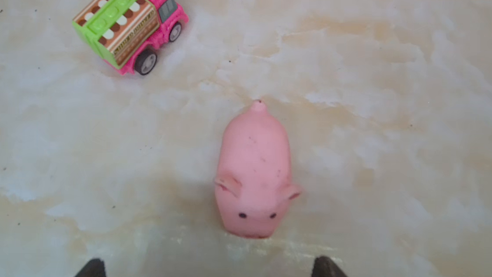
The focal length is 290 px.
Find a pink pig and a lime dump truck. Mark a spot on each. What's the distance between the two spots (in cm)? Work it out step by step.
Pink pig: at (255, 187), depth ≈ 11.3 cm
Lime dump truck: at (132, 19), depth ≈ 12.7 cm
Offset across the image ≈ 8.2 cm
Depth offset = 12.7 - 11.3 = 1.4 cm
Distance = sqrt(offset across the image^2 + depth offset^2) = sqrt(8.2^2 + 1.4^2) = 8.3 cm
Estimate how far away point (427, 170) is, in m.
0.137
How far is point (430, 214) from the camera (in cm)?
13.0
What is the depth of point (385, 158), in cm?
13.9
